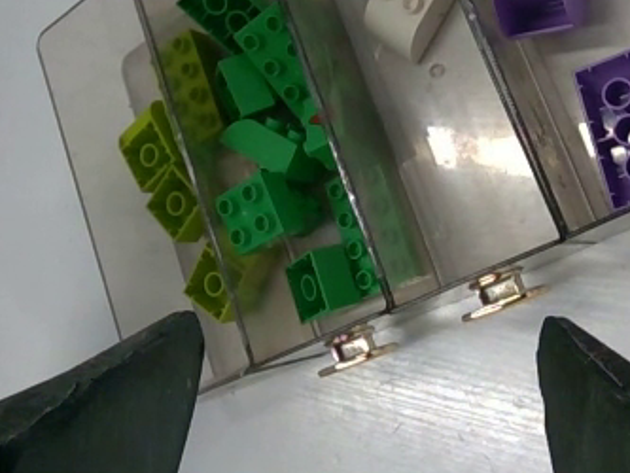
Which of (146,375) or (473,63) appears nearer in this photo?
(146,375)

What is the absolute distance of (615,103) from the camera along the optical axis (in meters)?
0.308

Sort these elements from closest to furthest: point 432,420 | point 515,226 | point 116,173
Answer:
1. point 515,226
2. point 432,420
3. point 116,173

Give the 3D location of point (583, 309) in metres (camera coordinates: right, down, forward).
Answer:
(0.123, 0.033, 0.328)

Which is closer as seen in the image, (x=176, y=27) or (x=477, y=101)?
(x=477, y=101)

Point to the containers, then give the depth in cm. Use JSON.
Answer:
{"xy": [473, 169], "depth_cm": 35.8}

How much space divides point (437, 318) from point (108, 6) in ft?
0.832

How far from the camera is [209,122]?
0.400 meters

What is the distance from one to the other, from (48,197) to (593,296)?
0.371 metres

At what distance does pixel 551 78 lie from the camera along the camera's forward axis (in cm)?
33.6

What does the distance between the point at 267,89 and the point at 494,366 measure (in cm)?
18.3

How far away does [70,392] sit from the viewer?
0.103 metres

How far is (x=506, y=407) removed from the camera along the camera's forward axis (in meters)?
0.348

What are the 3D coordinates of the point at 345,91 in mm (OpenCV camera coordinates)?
(15, -70, 361)

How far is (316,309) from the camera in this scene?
1.241 feet

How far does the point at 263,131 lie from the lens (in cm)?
38.6

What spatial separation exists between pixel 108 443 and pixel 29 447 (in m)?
0.022

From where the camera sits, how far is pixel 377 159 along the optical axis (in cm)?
36.1
